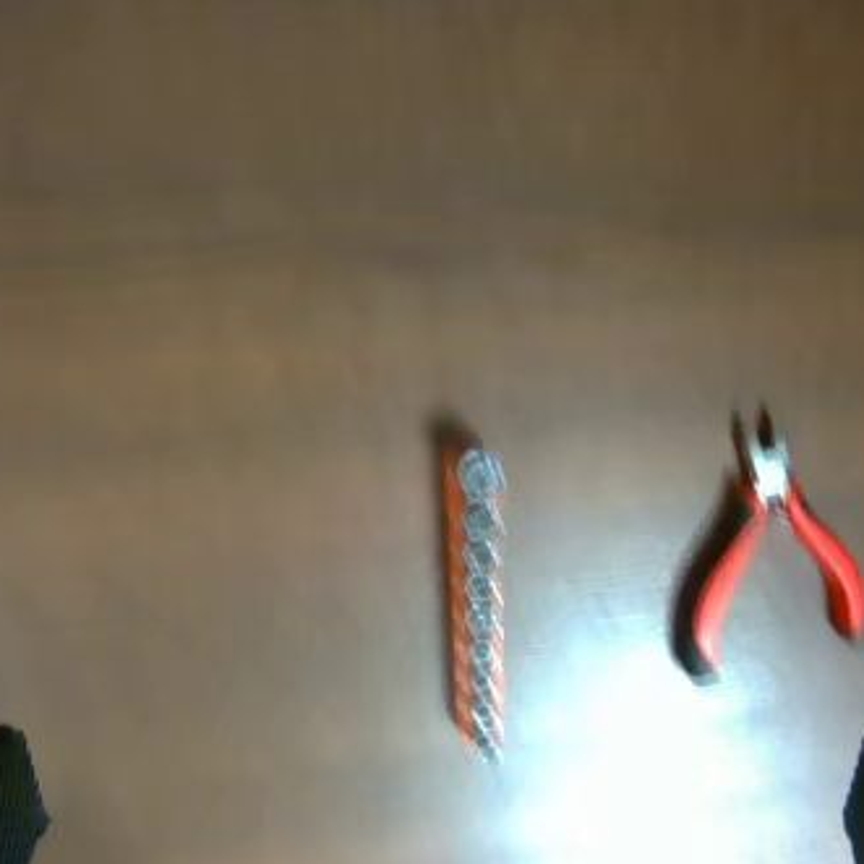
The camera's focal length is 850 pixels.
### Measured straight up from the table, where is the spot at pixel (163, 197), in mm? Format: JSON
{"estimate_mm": 0}

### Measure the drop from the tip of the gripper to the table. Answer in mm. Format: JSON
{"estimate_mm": 224}

